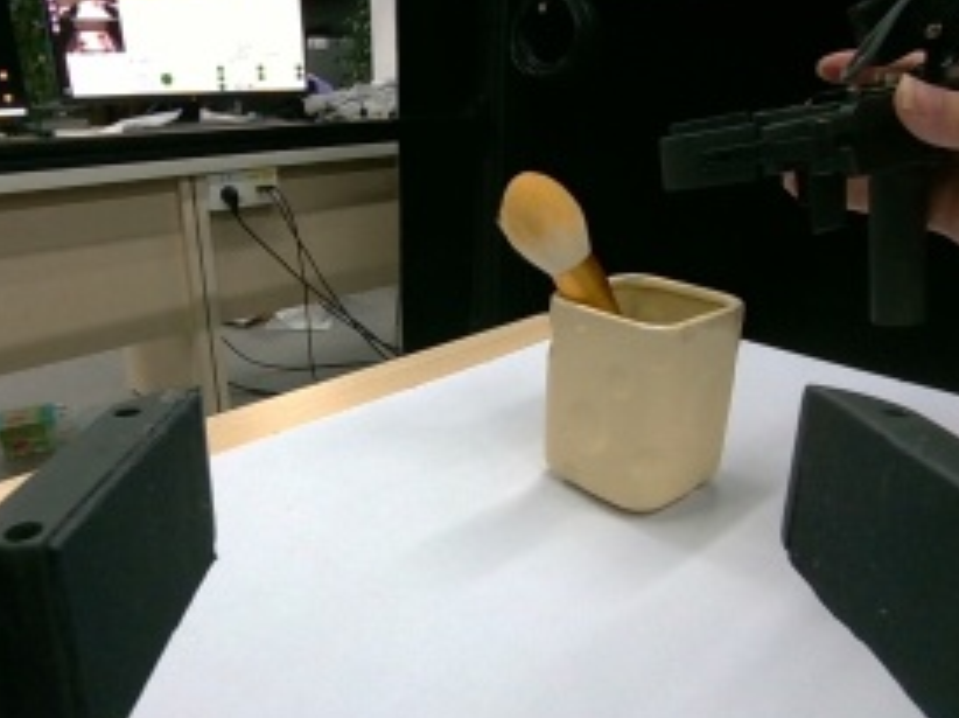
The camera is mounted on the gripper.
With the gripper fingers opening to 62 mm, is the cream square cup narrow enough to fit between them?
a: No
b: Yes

a

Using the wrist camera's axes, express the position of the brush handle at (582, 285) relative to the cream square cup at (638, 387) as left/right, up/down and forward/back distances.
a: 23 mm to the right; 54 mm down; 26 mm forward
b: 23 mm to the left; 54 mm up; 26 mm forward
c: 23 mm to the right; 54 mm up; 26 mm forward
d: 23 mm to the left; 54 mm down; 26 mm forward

b

